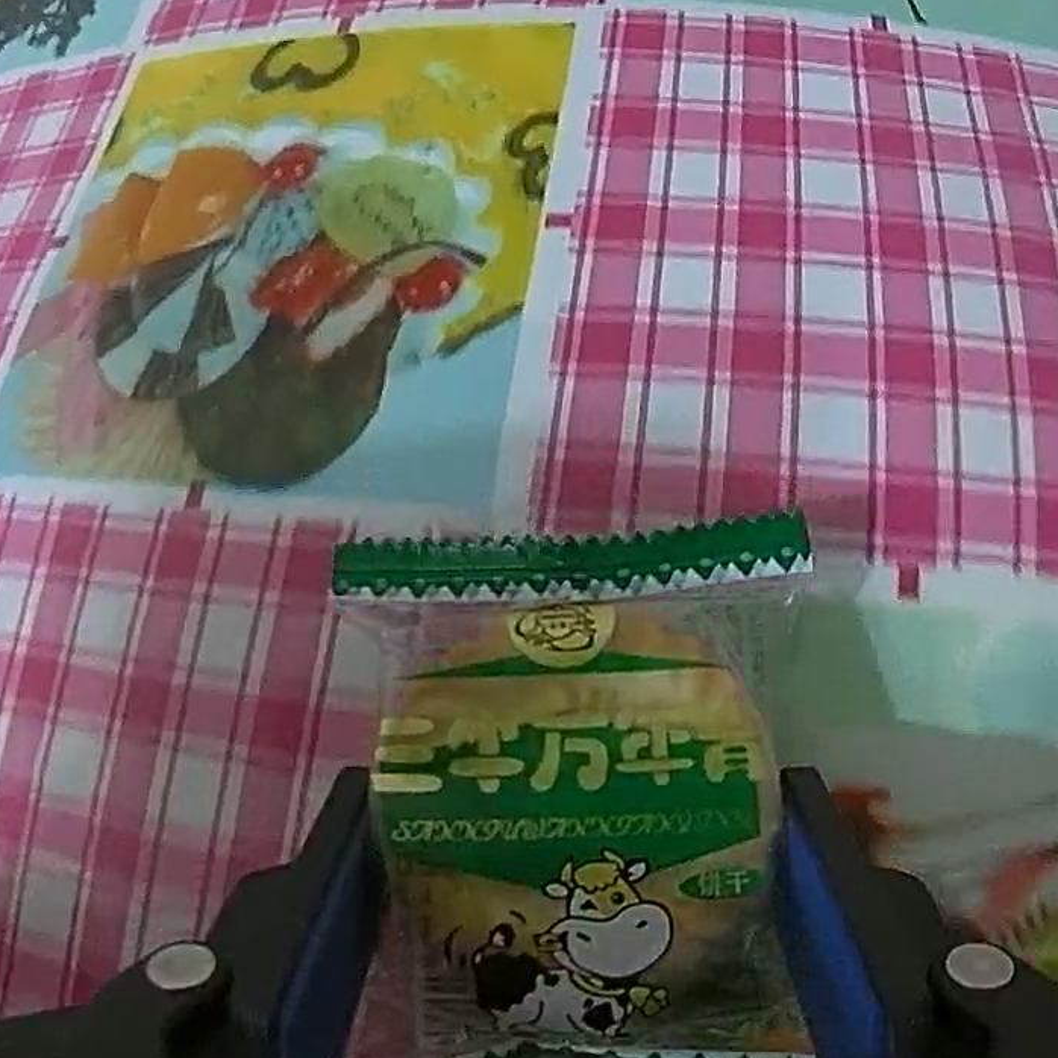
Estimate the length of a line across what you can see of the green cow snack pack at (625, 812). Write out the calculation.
Real span ≈ 4.8 cm
Edge pixels: (376, 817), (777, 810)
Apparent span = √((777 − 376)² + (817 − 810)²) = 401 px
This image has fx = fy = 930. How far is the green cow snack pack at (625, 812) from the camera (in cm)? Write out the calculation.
Distance from the camera = focal length × real span / apparent span = 930 × 4.8 / 401 = 11.1 cm
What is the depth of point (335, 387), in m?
0.164
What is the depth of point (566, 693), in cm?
11.3
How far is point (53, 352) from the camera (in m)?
0.177
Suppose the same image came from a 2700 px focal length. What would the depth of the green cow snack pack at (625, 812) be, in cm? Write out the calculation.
Distance from the camera = focal length × real span / apparent span = 2700 × 4.8 / 401 = 32.3 cm
